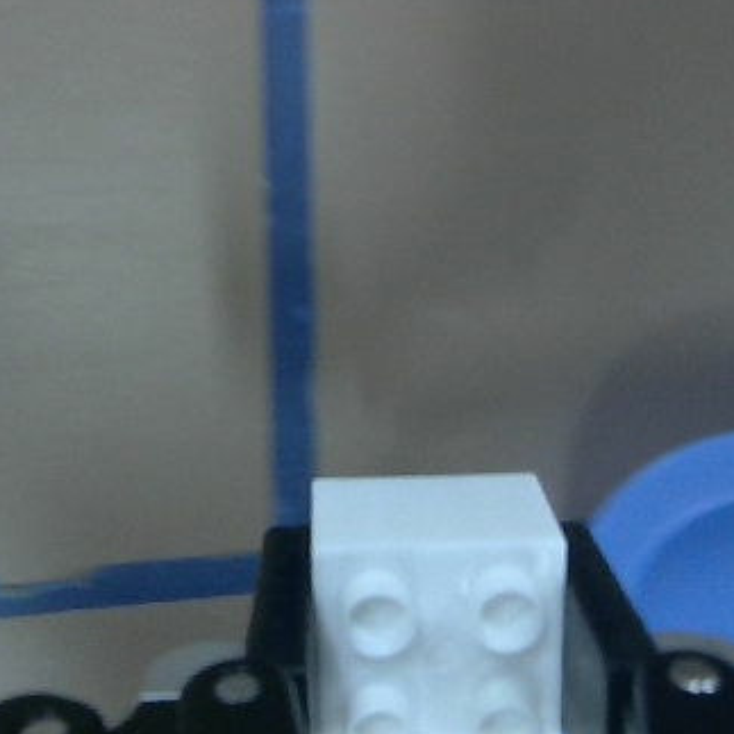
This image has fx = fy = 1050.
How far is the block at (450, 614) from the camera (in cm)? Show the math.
Physical size: about 3.2 cm
Endpoints: (314, 614), (562, 614)
Size in pixels = 562 - 314 = 248 px
Distance from the camera = focal length * physical size / size in pixels = 1050 * 3.2 / 248 = 13.5 cm
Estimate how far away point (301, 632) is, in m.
0.129
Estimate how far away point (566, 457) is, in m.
0.240
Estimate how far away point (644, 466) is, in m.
0.240
